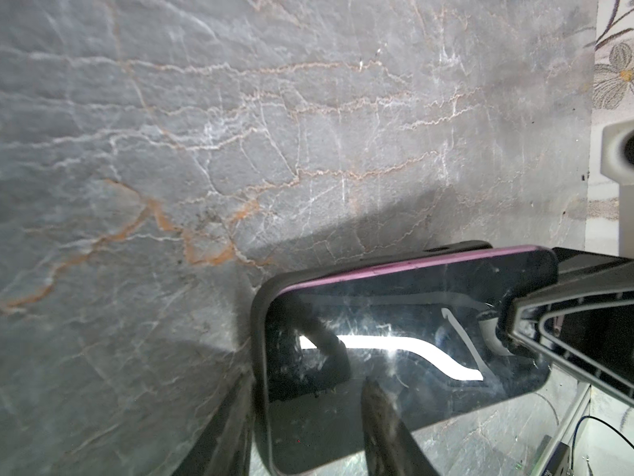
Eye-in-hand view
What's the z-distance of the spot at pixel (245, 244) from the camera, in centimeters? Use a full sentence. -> The distance from the camera to the spot at pixel (245, 244) is 9.5 cm.
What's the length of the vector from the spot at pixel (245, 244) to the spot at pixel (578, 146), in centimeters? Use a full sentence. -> The actual distance between the spot at pixel (245, 244) and the spot at pixel (578, 146) is close to 52.5 cm.
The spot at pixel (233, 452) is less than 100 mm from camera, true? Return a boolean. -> true
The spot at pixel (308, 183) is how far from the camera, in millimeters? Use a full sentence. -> The spot at pixel (308, 183) has a depth from the camera of 110 mm.
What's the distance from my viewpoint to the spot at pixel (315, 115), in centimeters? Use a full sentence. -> The spot at pixel (315, 115) is at a depth of 11.1 cm.
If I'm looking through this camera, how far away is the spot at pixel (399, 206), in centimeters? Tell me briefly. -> The depth of the spot at pixel (399, 206) is 14.9 cm.
